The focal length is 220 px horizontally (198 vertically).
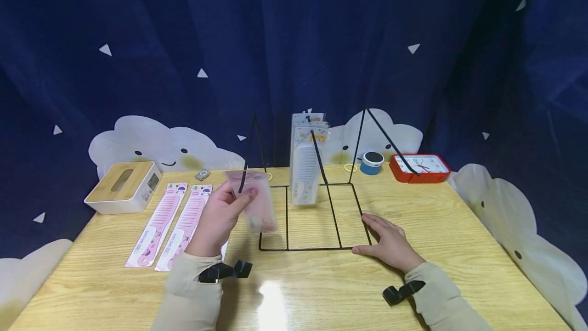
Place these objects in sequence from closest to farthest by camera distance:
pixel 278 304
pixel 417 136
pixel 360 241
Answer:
pixel 278 304
pixel 360 241
pixel 417 136

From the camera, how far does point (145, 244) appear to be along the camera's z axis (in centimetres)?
51.2

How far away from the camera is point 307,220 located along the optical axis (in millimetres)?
561

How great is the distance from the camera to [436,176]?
63.3 cm

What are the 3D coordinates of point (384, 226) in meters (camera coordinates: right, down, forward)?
(0.205, 0.151, 0.485)

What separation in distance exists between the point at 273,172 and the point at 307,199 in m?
0.191

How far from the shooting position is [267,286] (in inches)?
17.31

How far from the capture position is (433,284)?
0.371 m

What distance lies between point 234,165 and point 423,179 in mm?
570

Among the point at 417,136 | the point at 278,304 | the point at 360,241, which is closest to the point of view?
the point at 278,304

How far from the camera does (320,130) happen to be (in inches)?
15.28

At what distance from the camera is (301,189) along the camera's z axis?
0.512 meters

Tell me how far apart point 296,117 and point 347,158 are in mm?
334

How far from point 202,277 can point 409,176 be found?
0.586 metres

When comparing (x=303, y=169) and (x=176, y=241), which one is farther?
(x=176, y=241)

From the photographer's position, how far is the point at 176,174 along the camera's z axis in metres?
0.698

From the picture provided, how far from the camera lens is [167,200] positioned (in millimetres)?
609

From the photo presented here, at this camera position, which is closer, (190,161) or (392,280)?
(392,280)

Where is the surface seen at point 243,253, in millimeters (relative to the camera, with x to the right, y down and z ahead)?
(-108, 221, 495)

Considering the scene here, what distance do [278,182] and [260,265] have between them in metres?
0.264

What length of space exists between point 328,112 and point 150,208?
0.553 meters

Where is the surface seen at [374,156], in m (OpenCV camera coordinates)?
(0.243, -0.029, 0.646)

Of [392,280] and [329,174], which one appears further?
[329,174]
